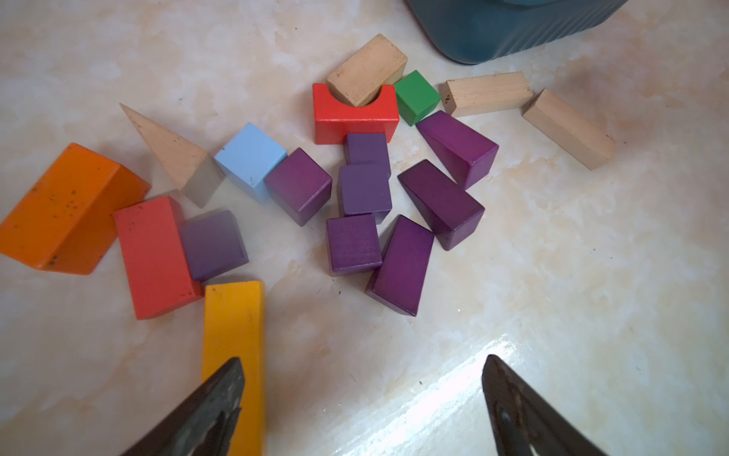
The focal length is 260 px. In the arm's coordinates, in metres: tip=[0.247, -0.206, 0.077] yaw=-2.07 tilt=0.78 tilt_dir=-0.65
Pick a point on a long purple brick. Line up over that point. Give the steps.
Long purple brick: at (464, 149)
Going straight down, the gripper lands at: (344, 342)
Offset right in the image: about 0.085 m
Offset up in the image: about 0.122 m
Image right, in the arm's axes = (cos(yaw), sin(yaw)) = (cos(-2.07), sin(-2.07)) = (-0.479, -0.878)
Image up, in the arm's axes = (-sin(yaw), cos(yaw)) = (0.878, -0.479)
Move = offset right * image right + offset up * image up = 0.085 * (-0.479, -0.878) + 0.122 * (0.878, -0.479) = (0.066, -0.133) m
Target = tip + move = (0.247, -0.206) + (0.066, -0.133) = (0.313, -0.339) m
Distance to move = sqrt(0.066^2 + (-0.133)^2) = 0.148 m
Lined up before moving (within 0.02 m)? 0.148 >= 0.02, so no
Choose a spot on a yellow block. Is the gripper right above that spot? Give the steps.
Yellow block: at (234, 301)
Going straight down, the gripper lands at: (344, 342)
Offset right in the image: about -0.063 m
Offset up in the image: about 0.024 m
Image right, in the arm's axes = (cos(yaw), sin(yaw)) = (cos(-2.07), sin(-2.07)) = (-0.479, -0.878)
Image up, in the arm's axes = (-sin(yaw), cos(yaw)) = (0.878, -0.479)
Move = offset right * image right + offset up * image up = -0.063 * (-0.479, -0.878) + 0.024 * (0.878, -0.479) = (0.051, 0.044) m
Target = tip + move = (0.247, -0.206) + (0.051, 0.044) = (0.298, -0.162) m
Distance to move = sqrt(0.051^2 + 0.044^2) = 0.067 m
Lined up (within 0.02 m)? 0.067 >= 0.02, so no
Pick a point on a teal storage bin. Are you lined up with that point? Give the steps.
Teal storage bin: at (477, 30)
Going straight down, the gripper lands at: (344, 342)
Offset right in the image: about 0.097 m
Offset up in the image: about 0.210 m
Image right, in the arm's axes = (cos(yaw), sin(yaw)) = (cos(-2.07), sin(-2.07)) = (-0.479, -0.878)
Image up, in the arm's axes = (-sin(yaw), cos(yaw)) = (0.878, -0.479)
Move = offset right * image right + offset up * image up = 0.097 * (-0.479, -0.878) + 0.210 * (0.878, -0.479) = (0.138, -0.186) m
Target = tip + move = (0.247, -0.206) + (0.138, -0.186) = (0.385, -0.392) m
Distance to move = sqrt(0.138^2 + (-0.186)^2) = 0.232 m
Lined up (within 0.02 m)? 0.232 >= 0.02, so no
